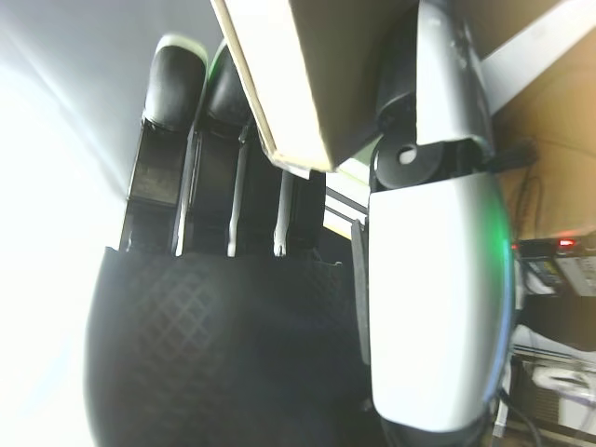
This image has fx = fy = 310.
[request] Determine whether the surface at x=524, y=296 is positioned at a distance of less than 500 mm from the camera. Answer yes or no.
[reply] no
